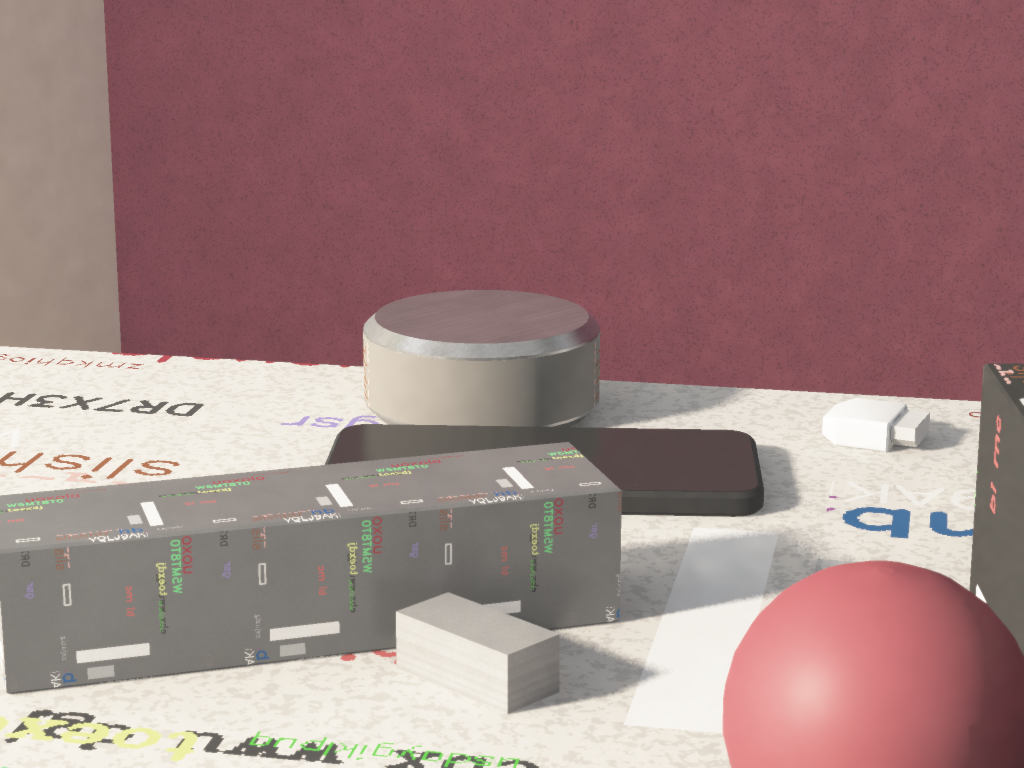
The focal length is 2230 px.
Does the gap between the lens and the can @ (482,360) exceed 460 mm? Reply YES or NO. Answer: YES
How far from the camera would you say the block @ (478,652) is, in millimeters? Answer: I'd estimate 560 mm.
Give the depth of the plug @ (875,425) relative to the camera. Measure in millimeters. Answer: Close to 759 mm.
The spot at (598,543) closer than 290 mm to the lens? Reply YES or NO. Answer: NO
I'm wondering how far the block @ (478,652) is from the plug @ (875,425). Measure in millimeters. Answer: About 244 mm.
